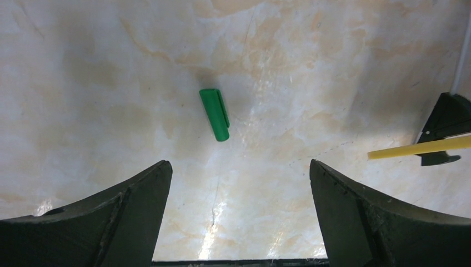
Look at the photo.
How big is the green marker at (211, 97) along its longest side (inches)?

Probably 1.6 inches.

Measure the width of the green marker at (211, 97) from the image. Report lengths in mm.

roughly 14 millimeters

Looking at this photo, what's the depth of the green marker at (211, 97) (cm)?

I'd say 16.7 centimeters.

